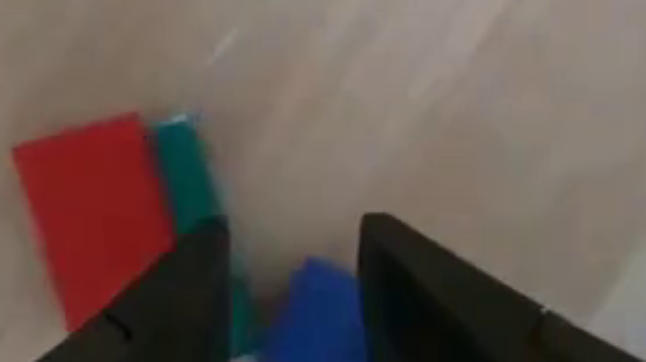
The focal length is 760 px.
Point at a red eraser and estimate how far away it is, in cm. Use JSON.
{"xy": [87, 169], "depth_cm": 11.4}
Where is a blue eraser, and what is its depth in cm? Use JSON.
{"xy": [316, 356], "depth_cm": 12.2}
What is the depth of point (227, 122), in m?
0.12
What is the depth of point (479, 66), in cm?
12.6
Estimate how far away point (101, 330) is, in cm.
7.0
